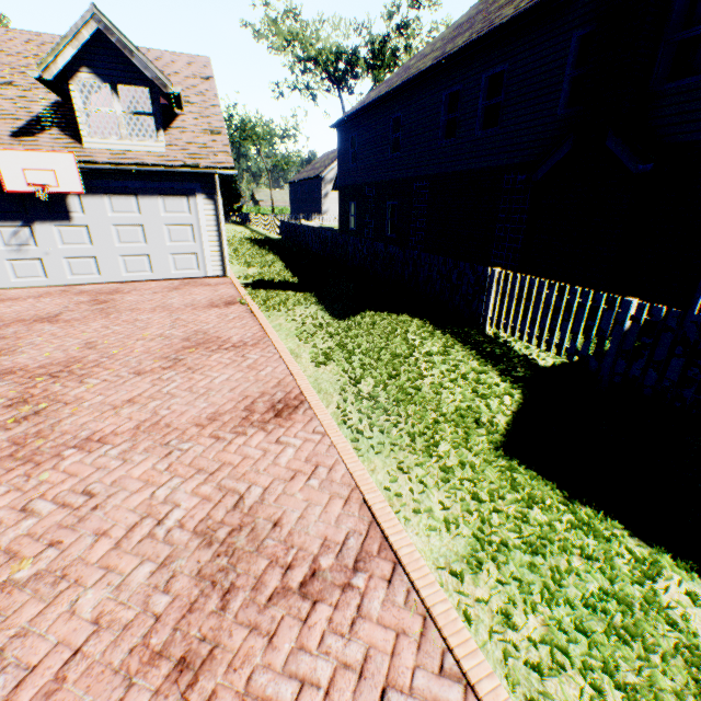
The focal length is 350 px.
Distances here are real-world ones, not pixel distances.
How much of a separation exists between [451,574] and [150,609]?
2.44m

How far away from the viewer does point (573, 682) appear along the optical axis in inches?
96.5

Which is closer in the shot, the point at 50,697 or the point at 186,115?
the point at 50,697

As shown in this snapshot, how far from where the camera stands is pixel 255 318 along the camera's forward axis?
28.1ft

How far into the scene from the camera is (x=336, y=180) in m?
23.1

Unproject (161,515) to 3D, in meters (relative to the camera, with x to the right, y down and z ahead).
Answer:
(-1.83, 1.60, 3.40)

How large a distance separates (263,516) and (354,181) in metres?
20.4

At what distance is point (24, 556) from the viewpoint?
2967 millimetres

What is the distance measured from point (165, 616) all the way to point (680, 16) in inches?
467

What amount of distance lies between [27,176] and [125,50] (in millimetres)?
4286

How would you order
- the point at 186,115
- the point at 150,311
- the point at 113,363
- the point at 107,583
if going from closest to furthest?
the point at 107,583, the point at 113,363, the point at 150,311, the point at 186,115

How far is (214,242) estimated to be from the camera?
12.1 m

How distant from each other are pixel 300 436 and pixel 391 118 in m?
16.3

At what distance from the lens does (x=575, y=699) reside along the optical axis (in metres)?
2.38

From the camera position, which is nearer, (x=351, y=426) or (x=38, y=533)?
(x=38, y=533)

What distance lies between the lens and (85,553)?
304 centimetres

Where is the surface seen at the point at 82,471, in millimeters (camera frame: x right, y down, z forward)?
(-2950, 1333, 3861)

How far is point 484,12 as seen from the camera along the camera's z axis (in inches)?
513

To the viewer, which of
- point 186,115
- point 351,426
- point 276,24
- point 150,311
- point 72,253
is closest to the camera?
point 351,426

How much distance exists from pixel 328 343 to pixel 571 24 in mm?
9274

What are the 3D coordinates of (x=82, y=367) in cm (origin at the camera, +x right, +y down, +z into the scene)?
(-459, 29, 600)

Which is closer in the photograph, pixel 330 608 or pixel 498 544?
pixel 330 608

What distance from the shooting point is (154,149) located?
10797 millimetres
